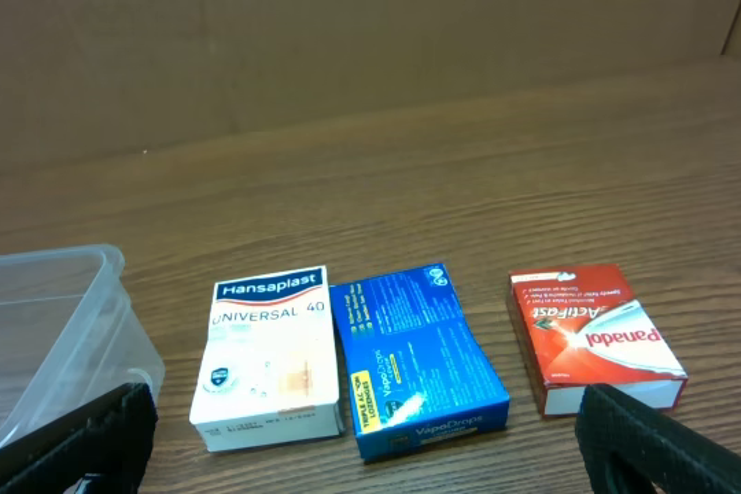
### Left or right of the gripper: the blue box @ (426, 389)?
Right.

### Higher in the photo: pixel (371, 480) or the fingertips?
The fingertips.

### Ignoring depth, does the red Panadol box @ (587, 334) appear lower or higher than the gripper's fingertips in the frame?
Higher.

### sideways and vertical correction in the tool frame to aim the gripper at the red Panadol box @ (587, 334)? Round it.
Right by 13 centimeters; down by 8 centimeters.

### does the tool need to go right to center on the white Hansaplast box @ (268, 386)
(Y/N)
N.

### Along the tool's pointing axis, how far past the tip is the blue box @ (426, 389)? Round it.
11 centimeters.

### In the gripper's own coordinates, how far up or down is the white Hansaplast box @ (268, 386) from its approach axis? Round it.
Down by 10 centimeters.

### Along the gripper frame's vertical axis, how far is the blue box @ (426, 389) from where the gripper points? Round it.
Down by 9 centimeters.

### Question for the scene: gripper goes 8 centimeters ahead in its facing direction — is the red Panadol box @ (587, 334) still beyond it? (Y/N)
Y.

